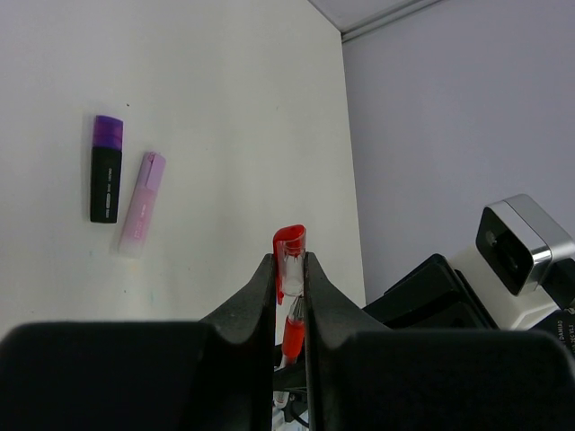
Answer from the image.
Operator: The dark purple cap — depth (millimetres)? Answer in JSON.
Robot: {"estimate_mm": 342}
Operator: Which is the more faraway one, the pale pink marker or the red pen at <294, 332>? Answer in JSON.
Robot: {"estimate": "pale pink marker"}
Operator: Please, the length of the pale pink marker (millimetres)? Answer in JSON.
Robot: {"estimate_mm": 113}
